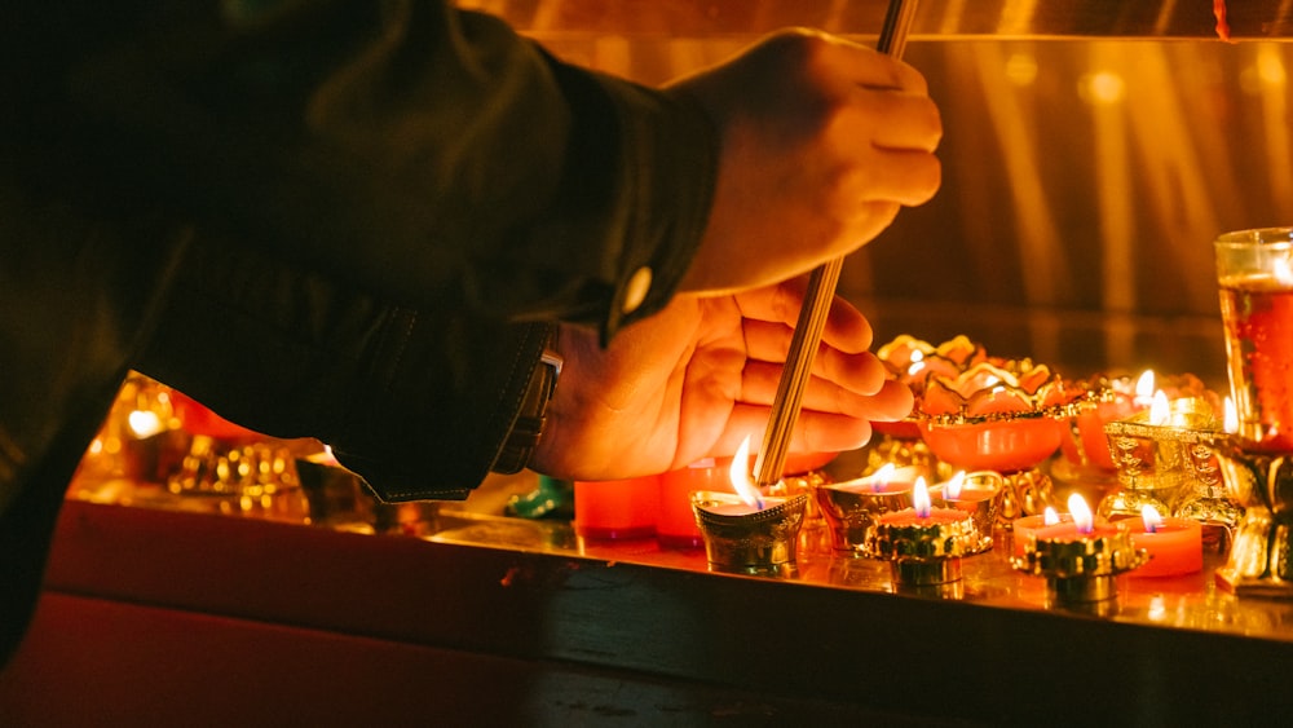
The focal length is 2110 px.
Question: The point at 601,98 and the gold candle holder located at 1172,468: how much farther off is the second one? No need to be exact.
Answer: around 0.26 metres

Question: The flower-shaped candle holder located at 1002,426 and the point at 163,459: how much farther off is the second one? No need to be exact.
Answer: around 0.24 metres

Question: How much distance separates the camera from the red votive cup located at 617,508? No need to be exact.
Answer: around 1.21 metres

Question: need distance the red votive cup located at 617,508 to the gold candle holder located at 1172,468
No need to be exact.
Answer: around 0.31 metres

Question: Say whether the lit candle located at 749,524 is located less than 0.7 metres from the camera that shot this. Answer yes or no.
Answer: no

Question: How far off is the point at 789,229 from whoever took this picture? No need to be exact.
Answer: around 0.93 metres

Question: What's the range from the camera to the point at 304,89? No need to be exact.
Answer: around 0.84 metres

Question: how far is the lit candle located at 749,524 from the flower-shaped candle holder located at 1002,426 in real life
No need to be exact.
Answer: around 0.19 metres

